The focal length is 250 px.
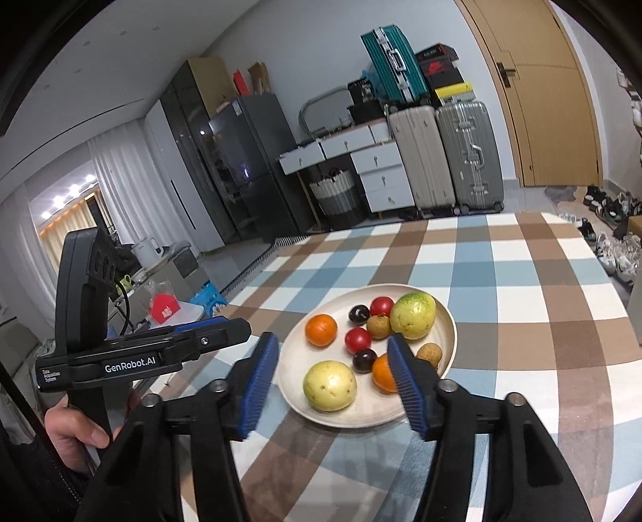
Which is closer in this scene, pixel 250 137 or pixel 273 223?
pixel 250 137

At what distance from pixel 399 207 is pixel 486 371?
1.709 m

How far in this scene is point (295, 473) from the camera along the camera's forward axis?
0.171 metres

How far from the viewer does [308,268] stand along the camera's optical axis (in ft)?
1.734

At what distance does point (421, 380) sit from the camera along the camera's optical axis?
0.274ft

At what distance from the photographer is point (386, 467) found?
0.503ft

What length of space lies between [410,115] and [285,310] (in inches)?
58.85

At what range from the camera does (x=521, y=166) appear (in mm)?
1428

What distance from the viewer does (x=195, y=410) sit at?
2.55 inches

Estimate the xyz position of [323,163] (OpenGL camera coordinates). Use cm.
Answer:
(-7.9, 98.9, -197.0)

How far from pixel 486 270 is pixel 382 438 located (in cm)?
27.0

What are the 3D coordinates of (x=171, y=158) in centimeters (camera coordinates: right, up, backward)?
(-215.1, 159.8, -249.8)

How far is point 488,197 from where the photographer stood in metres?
1.328

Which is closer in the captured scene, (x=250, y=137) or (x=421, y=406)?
(x=421, y=406)

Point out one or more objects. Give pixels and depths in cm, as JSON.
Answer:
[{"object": "cream plate", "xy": [447, 325], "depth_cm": 23.4}]

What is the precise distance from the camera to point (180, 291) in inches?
49.81

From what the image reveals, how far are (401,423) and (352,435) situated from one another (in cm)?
4.6

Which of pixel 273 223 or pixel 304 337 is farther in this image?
pixel 273 223
